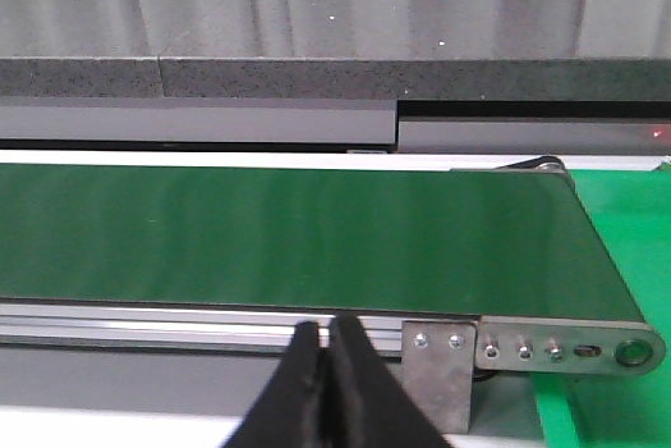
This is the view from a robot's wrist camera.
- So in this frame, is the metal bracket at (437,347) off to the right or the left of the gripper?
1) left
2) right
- 2
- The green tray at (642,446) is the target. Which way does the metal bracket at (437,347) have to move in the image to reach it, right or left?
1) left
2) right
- 2
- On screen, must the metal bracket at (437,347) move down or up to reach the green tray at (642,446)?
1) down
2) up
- 1
